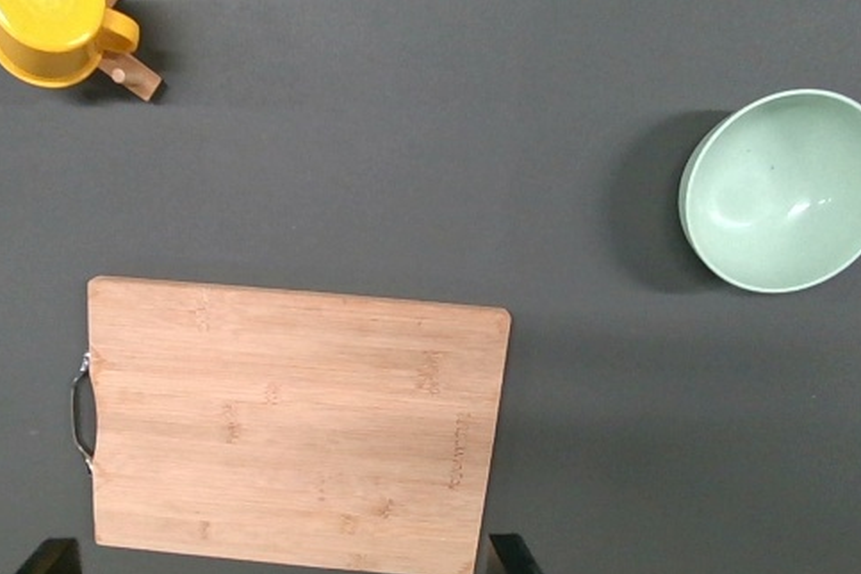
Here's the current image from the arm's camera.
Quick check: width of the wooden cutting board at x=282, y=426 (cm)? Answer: approx. 32.4 cm
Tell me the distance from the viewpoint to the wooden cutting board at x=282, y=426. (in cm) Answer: approx. 56.1 cm
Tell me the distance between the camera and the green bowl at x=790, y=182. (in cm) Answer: approx. 49.2 cm
